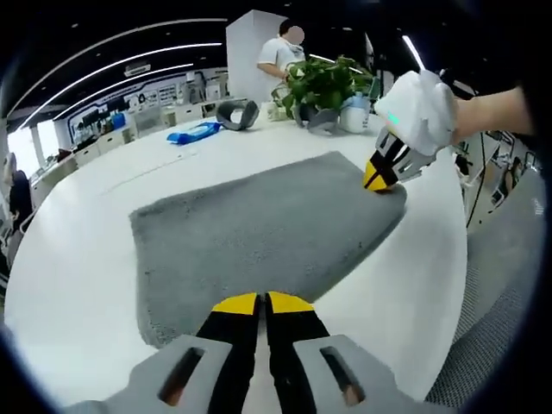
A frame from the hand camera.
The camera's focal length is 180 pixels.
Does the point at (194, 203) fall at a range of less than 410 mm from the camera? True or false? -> True.
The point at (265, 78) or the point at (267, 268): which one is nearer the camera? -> The point at (267, 268).
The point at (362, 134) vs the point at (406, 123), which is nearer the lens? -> The point at (406, 123).
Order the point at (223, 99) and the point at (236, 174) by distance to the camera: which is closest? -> The point at (236, 174).
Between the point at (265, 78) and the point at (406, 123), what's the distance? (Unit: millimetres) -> ~3049 mm.
